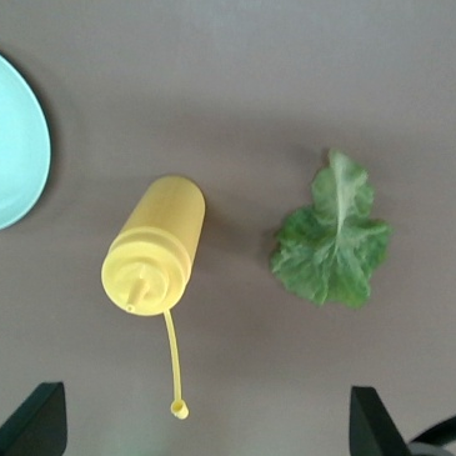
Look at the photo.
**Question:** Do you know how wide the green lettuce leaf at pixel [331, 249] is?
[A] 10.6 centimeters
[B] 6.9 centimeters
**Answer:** [A] 10.6 centimeters

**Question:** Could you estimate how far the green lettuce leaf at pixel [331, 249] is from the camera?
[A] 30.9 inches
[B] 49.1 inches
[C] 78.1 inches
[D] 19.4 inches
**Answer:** [D] 19.4 inches

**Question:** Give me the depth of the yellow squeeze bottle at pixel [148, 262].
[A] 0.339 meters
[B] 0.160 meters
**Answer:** [A] 0.339 meters

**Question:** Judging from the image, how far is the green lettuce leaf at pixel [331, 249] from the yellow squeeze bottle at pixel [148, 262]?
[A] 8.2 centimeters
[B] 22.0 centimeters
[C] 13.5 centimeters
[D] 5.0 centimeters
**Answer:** [B] 22.0 centimeters

